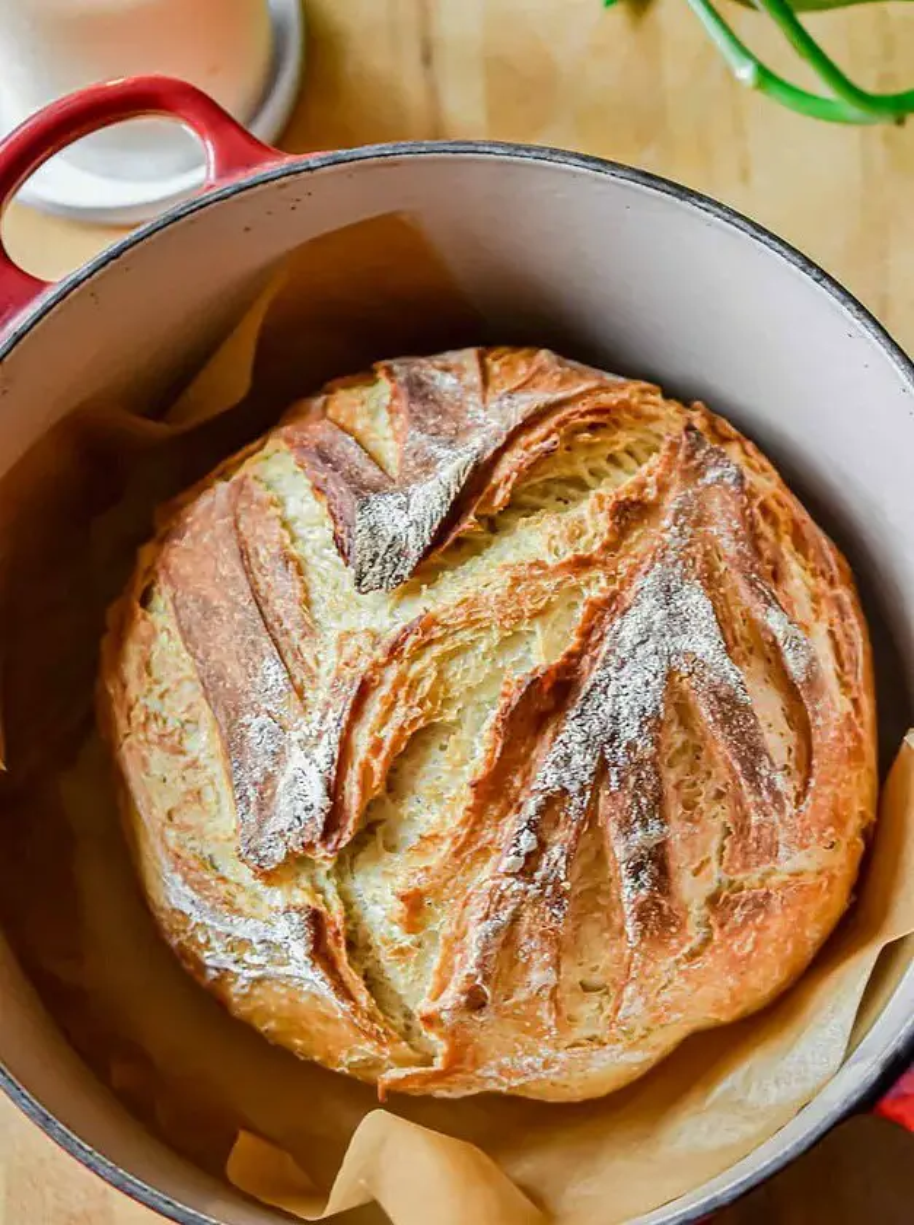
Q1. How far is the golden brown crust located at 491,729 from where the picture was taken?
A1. Approximately 0.533 m.

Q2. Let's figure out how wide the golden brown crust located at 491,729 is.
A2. Around 0.195 m, I'd say.

